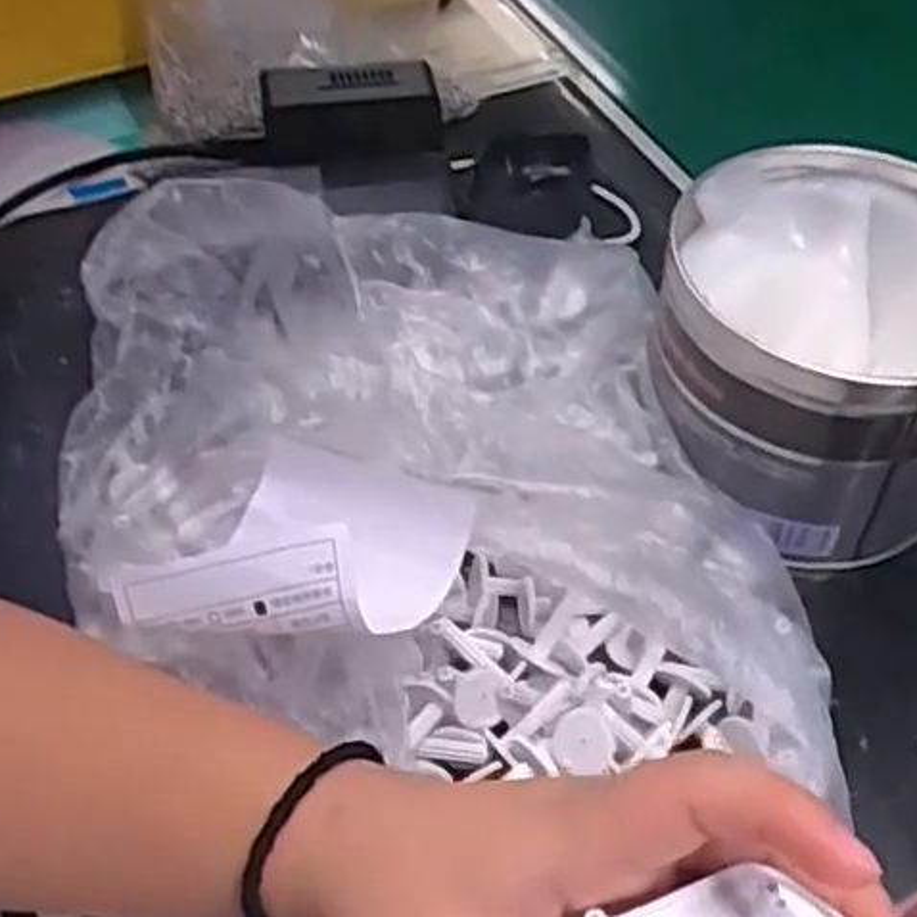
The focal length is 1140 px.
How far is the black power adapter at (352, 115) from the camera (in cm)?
50.9
